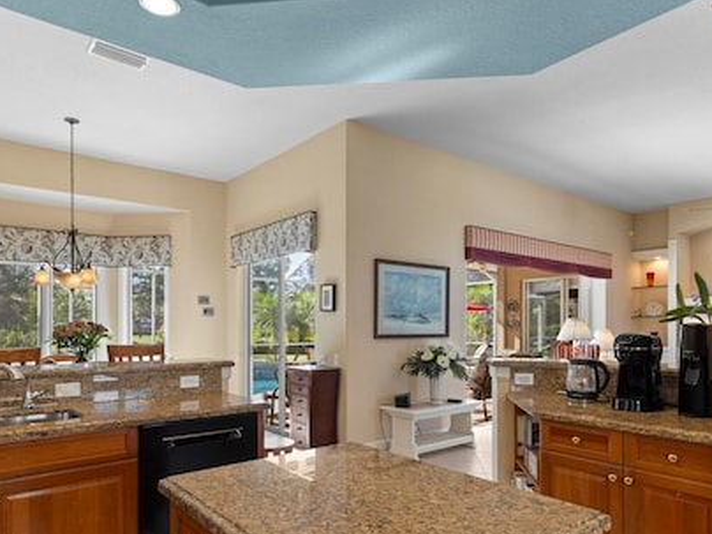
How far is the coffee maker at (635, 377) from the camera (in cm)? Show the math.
Opposite edges: (639, 333), (638, 412)
Physical size ≈ 37.3 cm
Size in pixels = √((639 − 638)² + (412 − 333)²) = 79 px
Focal length ≈ 510 px
Distance from the camera = focal length × physical size / size in pixels = 510 × 37.3 / 79 = 240.8 cm
